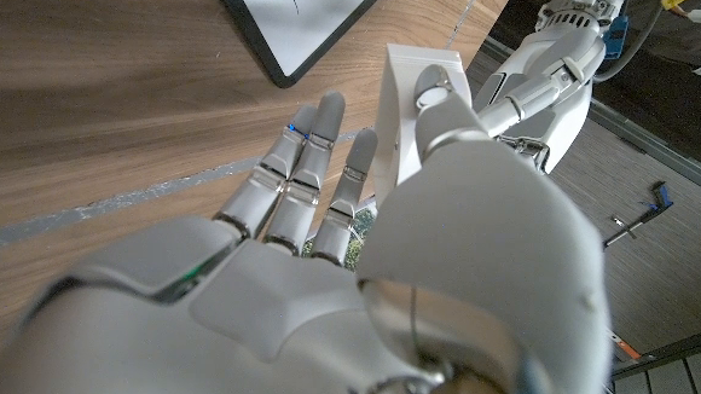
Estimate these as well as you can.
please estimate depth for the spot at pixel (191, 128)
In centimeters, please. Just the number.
26.2

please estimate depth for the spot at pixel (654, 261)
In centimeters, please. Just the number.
176.2

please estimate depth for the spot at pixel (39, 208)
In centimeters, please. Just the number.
20.8

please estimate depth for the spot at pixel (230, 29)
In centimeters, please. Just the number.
23.2

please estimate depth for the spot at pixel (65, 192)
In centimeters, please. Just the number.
21.5

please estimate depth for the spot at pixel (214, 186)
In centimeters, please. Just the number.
33.3

